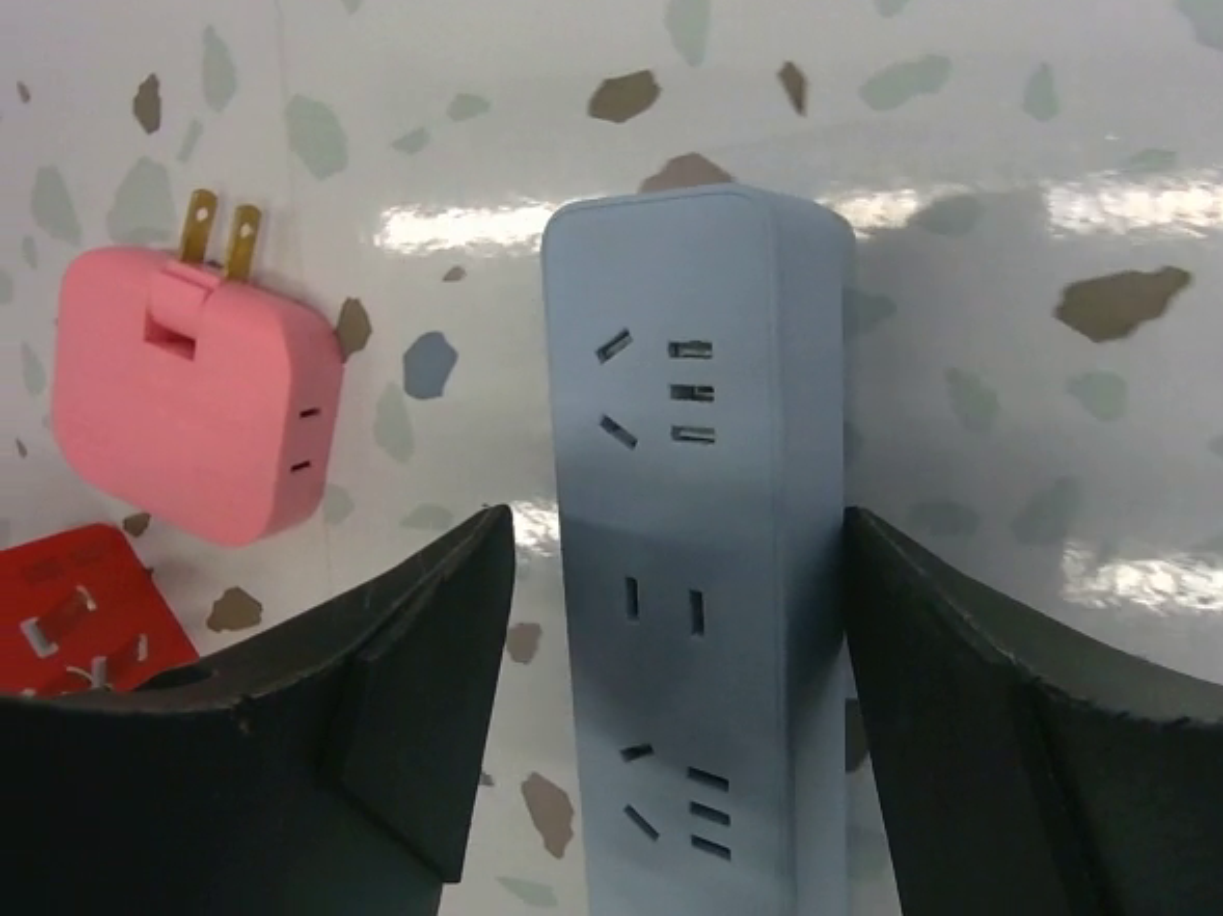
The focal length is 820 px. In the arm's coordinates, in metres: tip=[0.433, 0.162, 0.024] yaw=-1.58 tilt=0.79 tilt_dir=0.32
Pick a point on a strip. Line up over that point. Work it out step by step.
Strip: pixel (696, 545)
Spot straight below the gripper: (673, 528)
Error right in the image ≈ 0.012 m
Error up in the image ≈ 0.004 m
Image right, in the arm's axes = (cos(yaw), sin(yaw)) = (cos(-1.58), sin(-1.58)) = (-0.009, -1.000)
Image up, in the arm's axes = (-sin(yaw), cos(yaw)) = (1.000, -0.009)
Move = error right × image right + error up × image up = 0.012 × (-0.009, -1.000) + 0.004 × (1.000, -0.009) = (0.004, -0.012) m
Target = tip + move = (0.433, 0.162) + (0.004, -0.012) = (0.437, 0.150) m
Distance to move = √(0.004² + (-0.012)²) = 0.013 m
Lined up before moving (within 0.02 m)? 0.013 < 0.02, so yes
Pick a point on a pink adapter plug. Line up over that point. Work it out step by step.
Pink adapter plug: pixel (198, 408)
Spot straight below the gripper: (673, 528)
Error right in the image ≈ -0.106 m
Error up in the image ≈ 0.019 m
Image right, in the arm's axes = (cos(yaw), sin(yaw)) = (cos(-1.58), sin(-1.58)) = (-0.009, -1.000)
Image up, in the arm's axes = (-sin(yaw), cos(yaw)) = (1.000, -0.009)
Move = error right × image right + error up × image up = -0.106 × (-0.009, -1.000) + 0.019 × (1.000, -0.009) = (0.020, 0.106) m
Target = tip + move = (0.433, 0.162) + (0.020, 0.106) = (0.453, 0.268) m
Distance to move = √(0.020² + 0.106²) = 0.108 m
Lined up before moving (within 0.02 m)? 0.108 ≥ 0.02, so no
